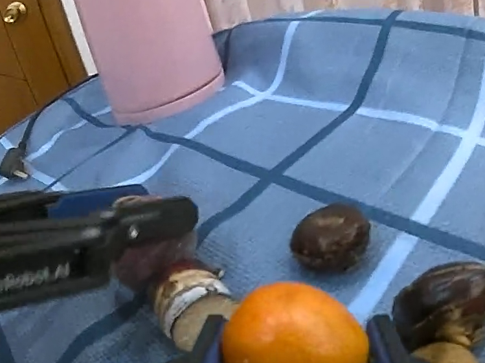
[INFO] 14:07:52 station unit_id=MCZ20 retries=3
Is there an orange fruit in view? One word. Yes
Which is closest to the camera between the dark brown fruit seen at (447, 305) and the dark round fruit seen at (331, 238)? dark brown fruit
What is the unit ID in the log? The unit ID is MCZ20.
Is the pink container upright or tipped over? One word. Upright
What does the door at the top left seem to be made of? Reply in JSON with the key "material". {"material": "wood"}
How broad is the dark round fruit seen at (331, 238), in centimeters? 3.9
